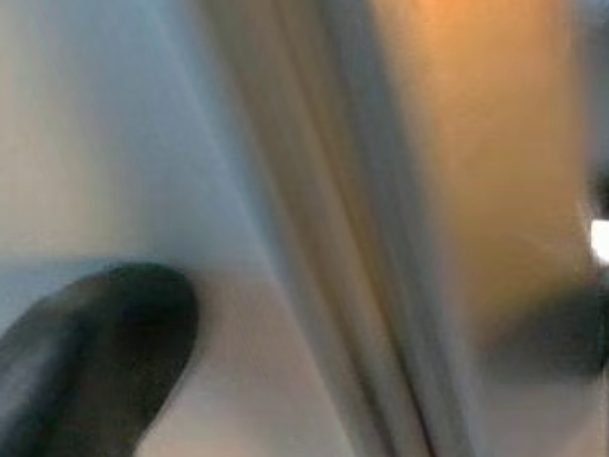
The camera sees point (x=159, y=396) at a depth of 8.0 cm.
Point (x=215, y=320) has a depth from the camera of 8.7 cm.
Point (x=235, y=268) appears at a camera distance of 8.5 cm.
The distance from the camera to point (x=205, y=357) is 8.5 cm.
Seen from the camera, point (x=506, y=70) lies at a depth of 6.8 cm.
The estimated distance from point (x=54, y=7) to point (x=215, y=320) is 4.2 cm.
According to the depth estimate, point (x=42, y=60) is 7.8 cm from the camera.
